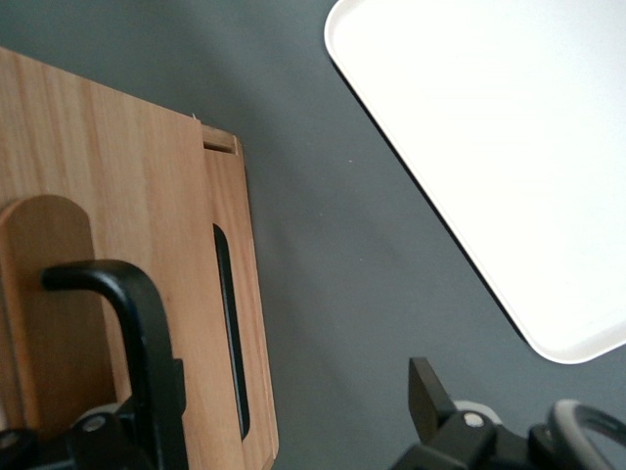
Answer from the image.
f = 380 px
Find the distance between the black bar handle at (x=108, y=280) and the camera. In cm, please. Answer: around 11.2 cm
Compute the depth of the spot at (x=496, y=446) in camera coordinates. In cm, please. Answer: around 9.0 cm
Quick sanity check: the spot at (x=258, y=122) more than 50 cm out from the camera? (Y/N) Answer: N
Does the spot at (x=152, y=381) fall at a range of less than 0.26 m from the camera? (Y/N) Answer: Y
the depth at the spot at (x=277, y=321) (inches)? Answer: around 15.8 in
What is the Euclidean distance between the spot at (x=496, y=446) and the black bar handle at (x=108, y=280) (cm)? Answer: around 11.4 cm
